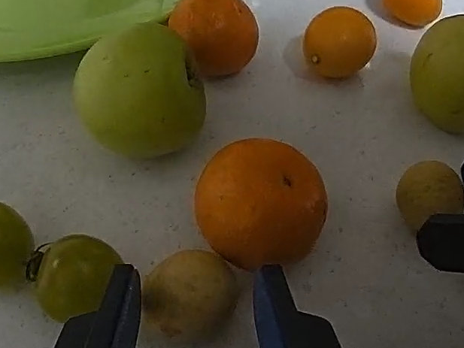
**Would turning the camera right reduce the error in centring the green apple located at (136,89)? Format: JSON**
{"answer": "no"}

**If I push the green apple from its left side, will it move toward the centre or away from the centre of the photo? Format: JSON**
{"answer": "toward the centre"}

